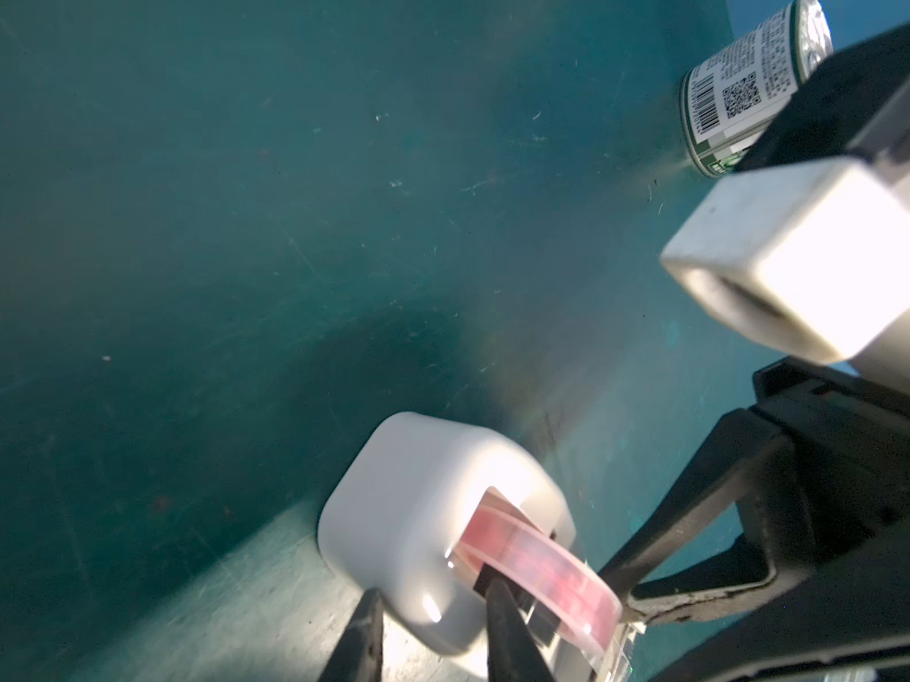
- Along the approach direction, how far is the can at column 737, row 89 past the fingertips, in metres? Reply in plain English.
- The forward offset of the can at column 737, row 89 from the gripper's fingertips along the gripper's pointing direction is 0.211 metres.
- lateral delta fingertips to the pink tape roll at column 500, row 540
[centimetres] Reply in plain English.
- The off-center distance of the pink tape roll at column 500, row 540 from the gripper centerline is 1.6 centimetres right.
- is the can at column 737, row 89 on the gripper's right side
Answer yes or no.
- Yes
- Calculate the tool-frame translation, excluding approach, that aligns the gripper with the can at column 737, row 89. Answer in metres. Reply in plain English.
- To line the gripper up with the can at column 737, row 89 in its own frame, it should move 0.181 metres right and 0.116 metres up.
